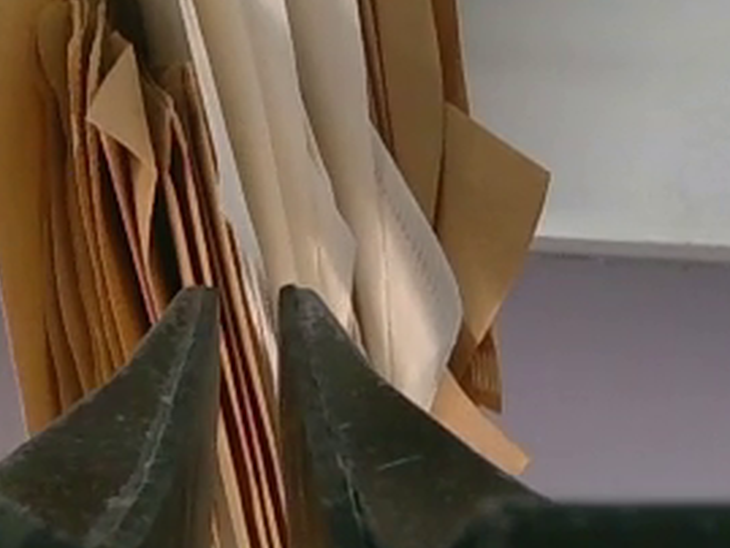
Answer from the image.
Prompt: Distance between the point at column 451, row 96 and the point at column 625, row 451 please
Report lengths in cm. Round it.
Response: About 24 centimetres apart.

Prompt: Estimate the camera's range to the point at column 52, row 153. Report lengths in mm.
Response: Its depth is about 179 millimetres.

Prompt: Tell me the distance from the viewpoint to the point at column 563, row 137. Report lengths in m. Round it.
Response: Its depth is about 0.31 metres.

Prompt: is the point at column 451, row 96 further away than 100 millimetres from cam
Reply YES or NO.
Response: YES.

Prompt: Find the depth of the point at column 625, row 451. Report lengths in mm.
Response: It's roughly 379 millimetres from the lens.

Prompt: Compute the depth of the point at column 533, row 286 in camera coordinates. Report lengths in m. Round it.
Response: 0.41 metres, roughly.

